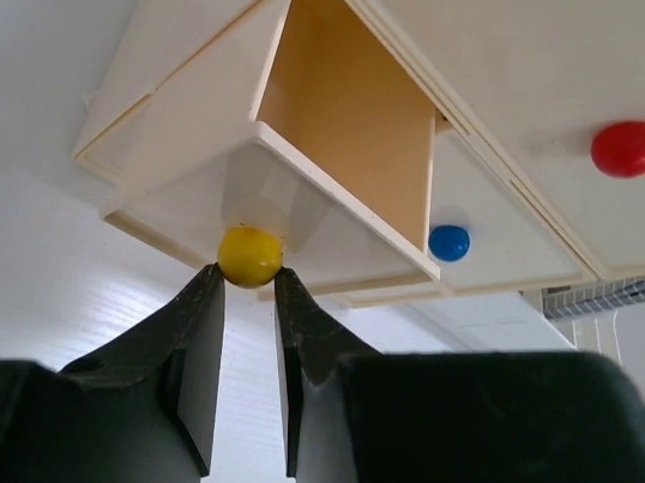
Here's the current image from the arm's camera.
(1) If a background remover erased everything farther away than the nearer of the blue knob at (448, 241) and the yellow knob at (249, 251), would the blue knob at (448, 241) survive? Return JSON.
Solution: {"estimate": "no"}
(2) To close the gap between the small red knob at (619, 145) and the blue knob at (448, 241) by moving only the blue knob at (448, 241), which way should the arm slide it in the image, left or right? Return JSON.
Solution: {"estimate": "right"}
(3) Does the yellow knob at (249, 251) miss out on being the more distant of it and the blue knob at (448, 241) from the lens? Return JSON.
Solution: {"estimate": "yes"}
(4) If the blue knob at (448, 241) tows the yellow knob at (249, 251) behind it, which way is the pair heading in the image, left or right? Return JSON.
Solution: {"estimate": "right"}
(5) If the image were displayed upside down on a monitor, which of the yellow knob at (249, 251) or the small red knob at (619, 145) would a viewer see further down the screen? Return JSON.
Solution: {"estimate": "the small red knob"}
